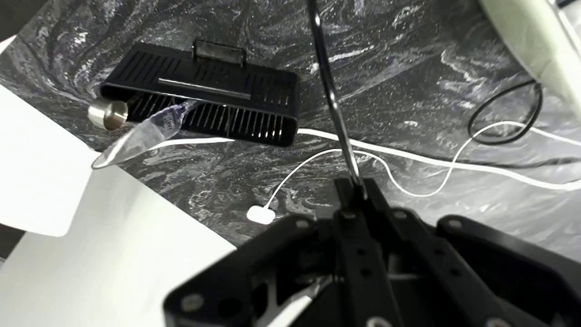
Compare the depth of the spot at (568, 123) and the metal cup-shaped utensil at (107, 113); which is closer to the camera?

metal cup-shaped utensil at (107, 113)

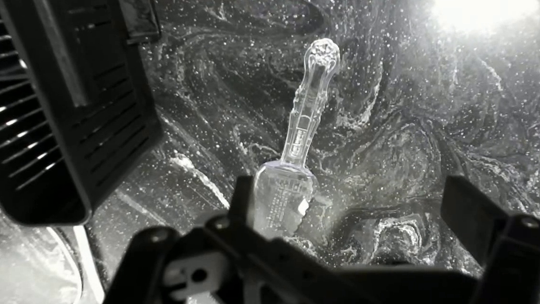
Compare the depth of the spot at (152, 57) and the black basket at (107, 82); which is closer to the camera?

black basket at (107, 82)

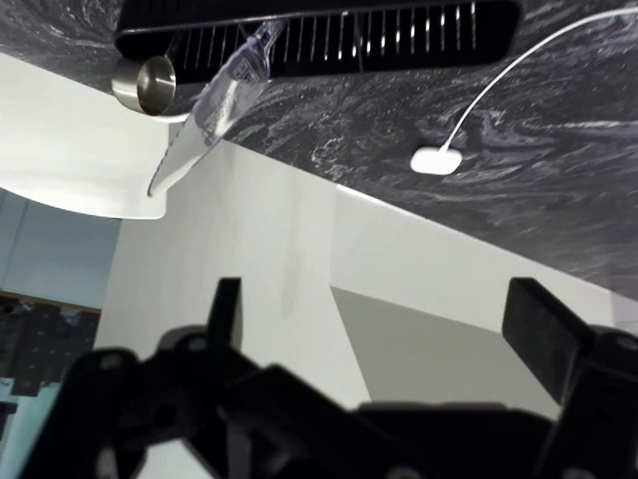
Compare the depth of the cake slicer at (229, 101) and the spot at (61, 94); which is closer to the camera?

cake slicer at (229, 101)

